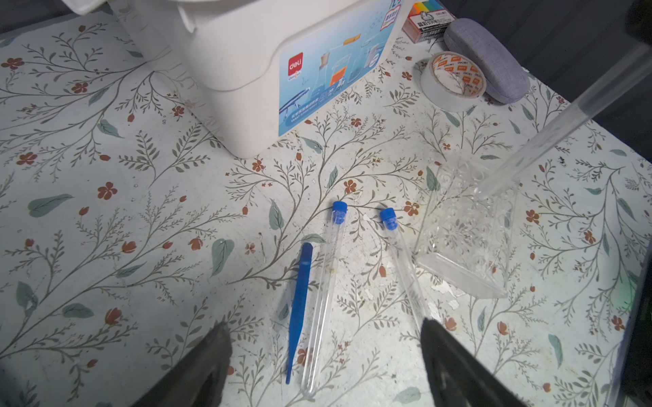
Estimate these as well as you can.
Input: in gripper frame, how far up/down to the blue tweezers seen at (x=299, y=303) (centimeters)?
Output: 7.2 cm down
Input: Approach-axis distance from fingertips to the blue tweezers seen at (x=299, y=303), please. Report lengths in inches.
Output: around 3.1 in
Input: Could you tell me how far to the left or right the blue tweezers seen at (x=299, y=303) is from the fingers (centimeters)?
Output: 2.1 cm left
